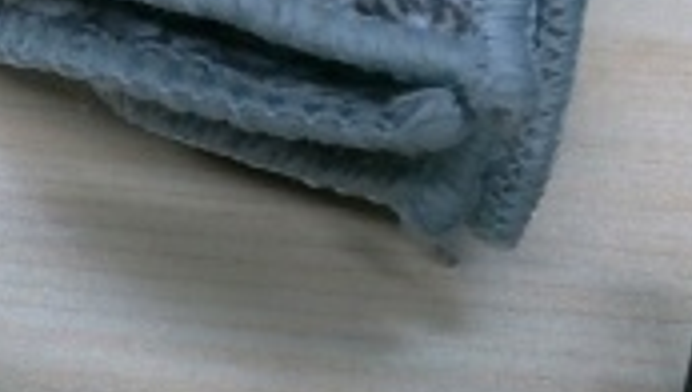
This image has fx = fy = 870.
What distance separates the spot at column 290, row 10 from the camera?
3 inches
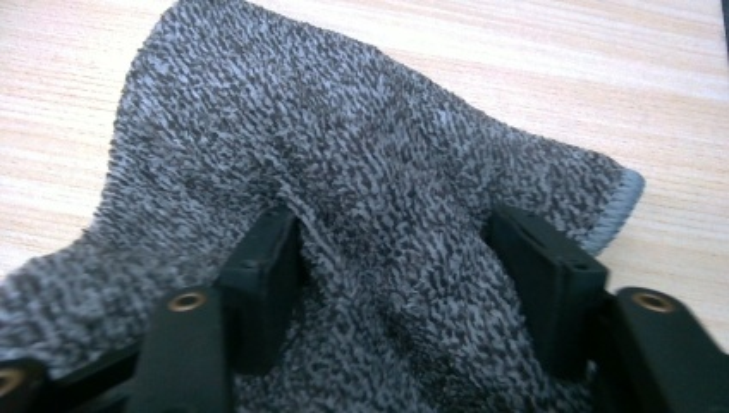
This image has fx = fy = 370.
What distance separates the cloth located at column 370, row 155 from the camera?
4 inches
